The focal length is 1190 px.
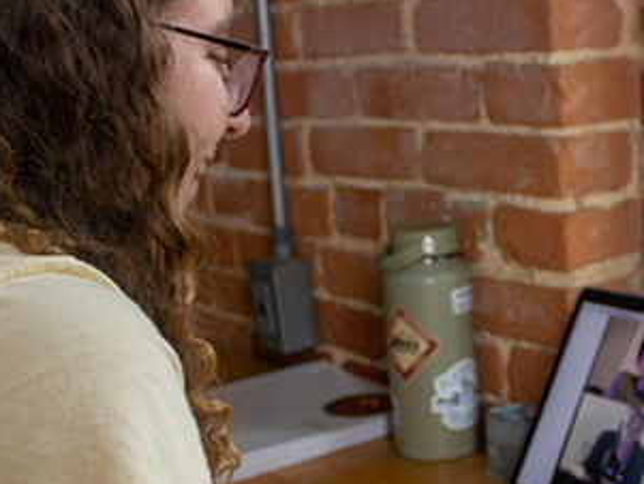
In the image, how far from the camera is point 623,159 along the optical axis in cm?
137

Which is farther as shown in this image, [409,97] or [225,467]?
[409,97]

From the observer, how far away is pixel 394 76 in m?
1.58

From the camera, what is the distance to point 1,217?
0.79 m

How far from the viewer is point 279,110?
1.85 metres

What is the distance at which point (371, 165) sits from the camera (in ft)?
5.46

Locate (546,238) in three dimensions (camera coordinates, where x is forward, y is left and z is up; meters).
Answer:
(1.37, -0.26, 0.00)

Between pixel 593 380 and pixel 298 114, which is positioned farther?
pixel 298 114

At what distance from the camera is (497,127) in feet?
4.65

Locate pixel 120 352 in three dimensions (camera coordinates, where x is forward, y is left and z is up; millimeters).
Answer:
(669, 111, -61)

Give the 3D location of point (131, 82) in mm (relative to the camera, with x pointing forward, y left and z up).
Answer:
(827, 128, 107)

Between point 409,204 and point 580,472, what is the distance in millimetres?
503

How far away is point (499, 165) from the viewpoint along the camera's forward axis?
4.67 ft

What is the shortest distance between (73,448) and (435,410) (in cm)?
84

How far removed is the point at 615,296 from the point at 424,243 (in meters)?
0.26

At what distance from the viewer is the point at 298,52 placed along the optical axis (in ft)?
5.85

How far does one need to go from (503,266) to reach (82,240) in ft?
2.41

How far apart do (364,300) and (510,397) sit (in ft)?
1.08

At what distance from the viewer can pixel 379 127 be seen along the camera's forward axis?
64.4 inches

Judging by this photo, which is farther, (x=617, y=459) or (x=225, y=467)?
(x=617, y=459)

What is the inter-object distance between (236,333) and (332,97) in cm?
53

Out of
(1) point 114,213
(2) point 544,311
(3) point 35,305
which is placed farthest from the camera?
(2) point 544,311

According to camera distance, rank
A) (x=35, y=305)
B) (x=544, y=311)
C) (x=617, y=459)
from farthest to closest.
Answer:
1. (x=544, y=311)
2. (x=617, y=459)
3. (x=35, y=305)
